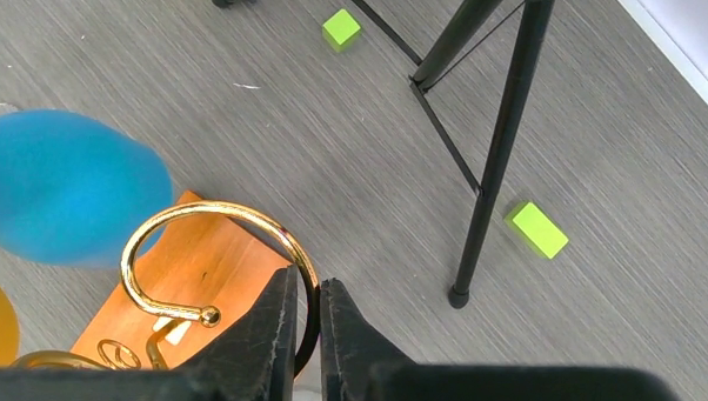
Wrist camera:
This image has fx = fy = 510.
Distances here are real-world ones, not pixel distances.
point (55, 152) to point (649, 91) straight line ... 518 millimetres
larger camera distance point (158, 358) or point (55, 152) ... Point (158, 358)
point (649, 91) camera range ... 513 millimetres
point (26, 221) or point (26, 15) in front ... Point (26, 221)
